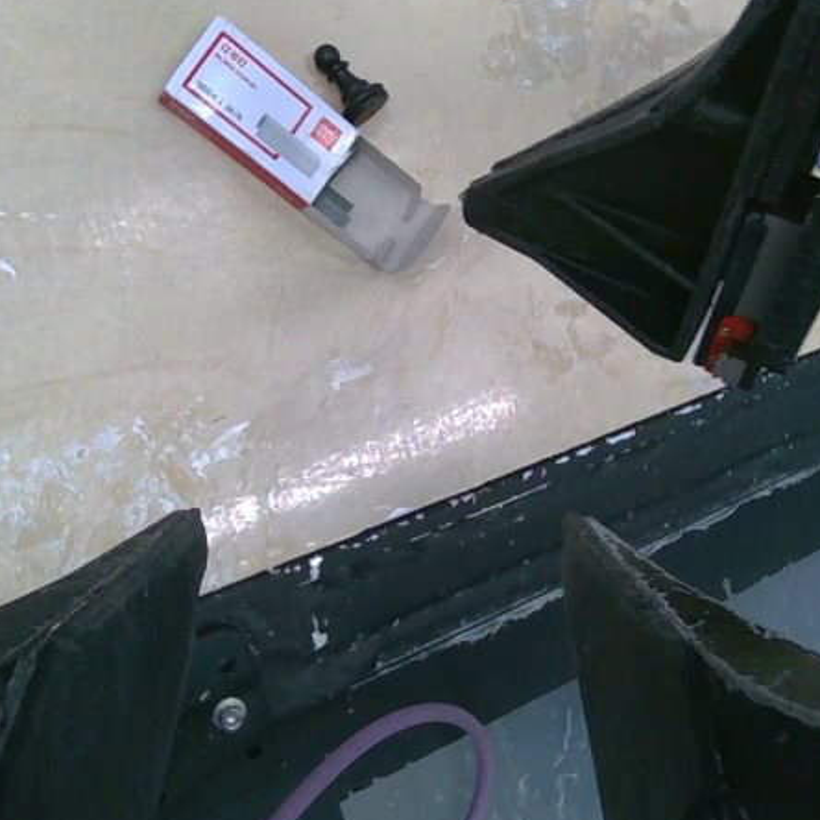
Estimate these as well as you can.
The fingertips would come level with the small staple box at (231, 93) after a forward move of 20 centimeters.
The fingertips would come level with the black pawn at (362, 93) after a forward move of 22 centimeters.
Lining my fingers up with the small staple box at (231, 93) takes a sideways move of 6 centimeters left.
